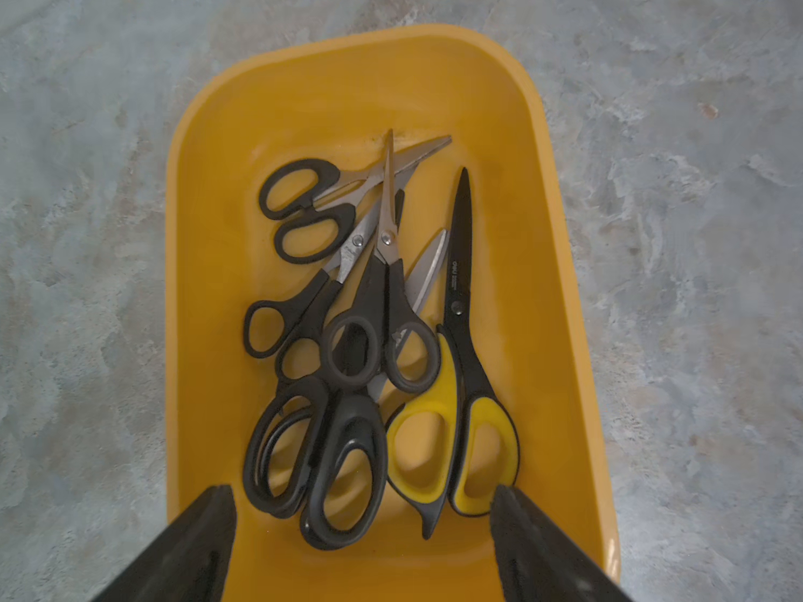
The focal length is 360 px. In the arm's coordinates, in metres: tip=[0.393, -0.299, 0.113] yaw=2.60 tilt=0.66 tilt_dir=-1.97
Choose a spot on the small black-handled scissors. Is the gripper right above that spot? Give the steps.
Small black-handled scissors: at (337, 209)
Spot straight below the gripper: (387, 432)
Offset right in the image ≈ -0.029 m
Offset up in the image ≈ 0.111 m
Image right, in the arm's axes = (cos(yaw), sin(yaw)) = (cos(2.60), sin(2.60)) = (-0.857, 0.516)
Image up, in the arm's axes = (-sin(yaw), cos(yaw)) = (-0.516, -0.857)
Move = offset right · image right + offset up · image up = -0.029 · (-0.857, 0.516) + 0.111 · (-0.516, -0.857) = (-0.032, -0.110) m
Target = tip + move = (0.393, -0.299) + (-0.032, -0.110) = (0.361, -0.409) m
Length of the move = √((-0.032)² + (-0.110)²) = 0.115 m
Lined up (within 0.02 m)? 0.115 ≥ 0.02, so no
